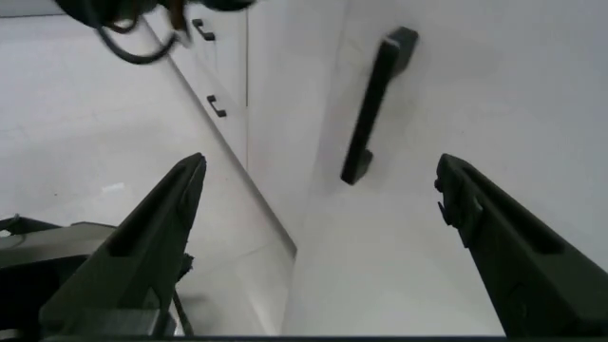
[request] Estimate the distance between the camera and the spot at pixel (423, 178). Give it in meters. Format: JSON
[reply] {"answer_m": 0.314}
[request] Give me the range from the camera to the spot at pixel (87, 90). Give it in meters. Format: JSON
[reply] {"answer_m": 1.209}
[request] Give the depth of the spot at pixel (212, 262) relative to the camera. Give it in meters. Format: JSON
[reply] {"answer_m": 0.753}
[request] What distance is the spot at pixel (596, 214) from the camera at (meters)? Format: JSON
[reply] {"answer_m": 0.207}
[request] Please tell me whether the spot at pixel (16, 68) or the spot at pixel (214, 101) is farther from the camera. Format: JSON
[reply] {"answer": "spot at pixel (16, 68)"}
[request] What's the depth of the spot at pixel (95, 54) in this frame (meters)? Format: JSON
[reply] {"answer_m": 1.398}
